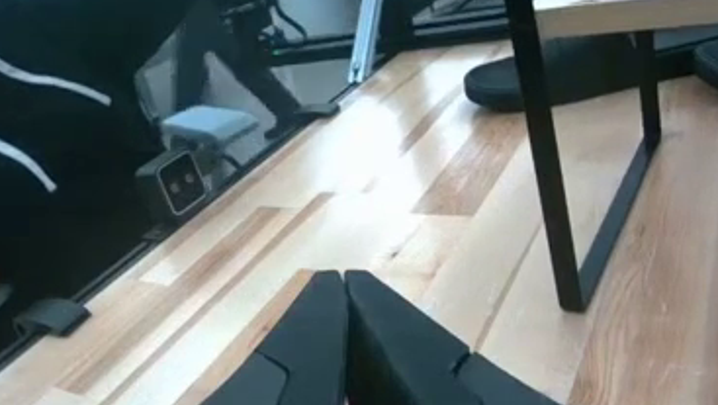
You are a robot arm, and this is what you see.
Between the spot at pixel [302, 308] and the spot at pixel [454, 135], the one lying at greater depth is the spot at pixel [454, 135].
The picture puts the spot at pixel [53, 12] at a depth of 56.5 centimetres.
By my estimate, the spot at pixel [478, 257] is 37.8 centimetres from the camera.
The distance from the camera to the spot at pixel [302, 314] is 8.7 centimetres.
